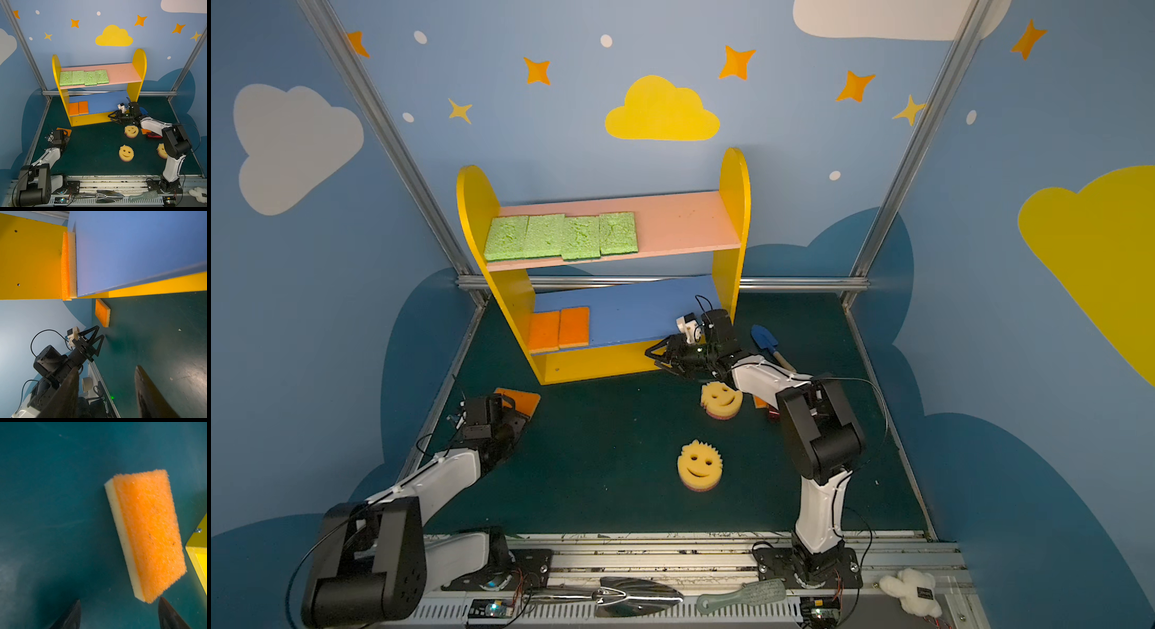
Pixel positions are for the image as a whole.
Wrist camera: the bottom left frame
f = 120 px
Question: Gripper-frame vertical error to the orange sponge @ (146, 536) in cm? Number only. Positive means up.
Answer: 3.7

Question: what sideways move puts the gripper in line with the orange sponge @ (146, 536) in cm? Number only. Positive means left.
Answer: -2.8

Question: depth of the orange sponge @ (146, 536)
Answer in cm. Number only.
Answer: 11.3

